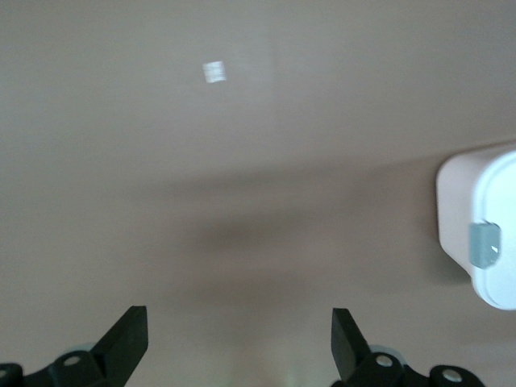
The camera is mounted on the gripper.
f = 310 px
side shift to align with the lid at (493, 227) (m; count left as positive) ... -0.320
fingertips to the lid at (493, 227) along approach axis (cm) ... 24.9
